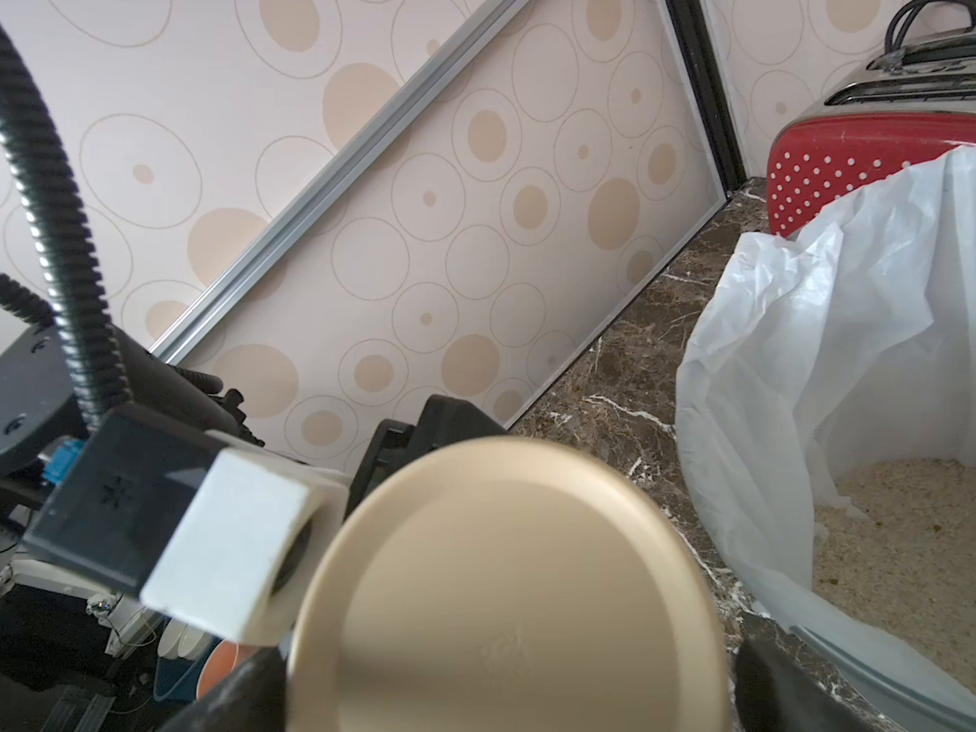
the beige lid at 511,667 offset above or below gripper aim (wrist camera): Up 0.4 inches
